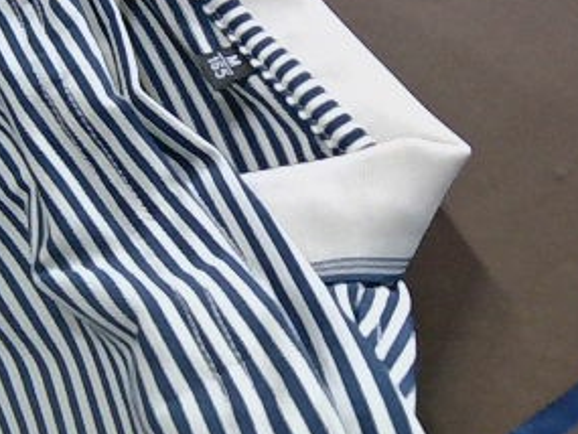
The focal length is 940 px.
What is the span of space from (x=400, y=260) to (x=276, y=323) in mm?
42

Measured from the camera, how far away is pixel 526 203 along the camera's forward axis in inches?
11.59

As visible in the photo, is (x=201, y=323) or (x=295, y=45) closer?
(x=201, y=323)

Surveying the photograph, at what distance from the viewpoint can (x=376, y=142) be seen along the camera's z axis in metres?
0.285

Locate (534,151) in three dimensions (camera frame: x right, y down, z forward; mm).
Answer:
(77, -21, 296)

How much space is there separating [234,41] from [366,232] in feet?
0.242

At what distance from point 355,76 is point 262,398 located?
0.102m

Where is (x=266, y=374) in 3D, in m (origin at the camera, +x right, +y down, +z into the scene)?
(-0.006, 0.045, 0.266)

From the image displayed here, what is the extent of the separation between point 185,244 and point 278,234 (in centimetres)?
3.1

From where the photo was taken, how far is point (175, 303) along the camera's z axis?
273 millimetres

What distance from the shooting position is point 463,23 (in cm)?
30.2

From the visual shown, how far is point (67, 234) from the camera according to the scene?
277mm

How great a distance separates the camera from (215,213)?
0.275 metres

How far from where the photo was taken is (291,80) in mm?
291

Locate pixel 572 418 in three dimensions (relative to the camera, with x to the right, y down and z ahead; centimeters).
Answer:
(8.7, 6.2, 28.7)

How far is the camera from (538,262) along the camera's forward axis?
292 mm

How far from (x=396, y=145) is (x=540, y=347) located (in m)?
0.077

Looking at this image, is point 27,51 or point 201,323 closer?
point 201,323

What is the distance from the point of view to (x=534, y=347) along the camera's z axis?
29.0 cm

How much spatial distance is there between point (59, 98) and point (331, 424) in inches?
4.98

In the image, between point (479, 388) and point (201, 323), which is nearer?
point (201, 323)
